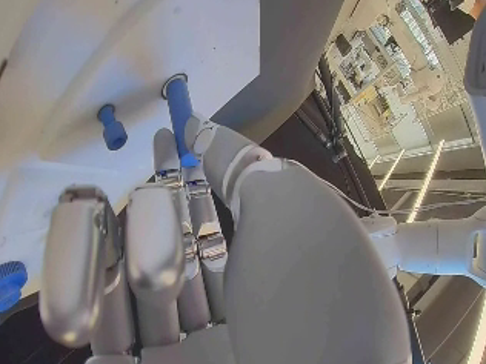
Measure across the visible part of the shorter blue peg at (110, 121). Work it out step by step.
Physical span ≈ 2.5 cm
Edges: (104, 104), (119, 148)
Span in the image = √((119 - 104)² + (148 - 104)²) = 46 px
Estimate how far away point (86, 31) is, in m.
0.06
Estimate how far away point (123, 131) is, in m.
0.11
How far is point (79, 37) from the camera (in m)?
0.06
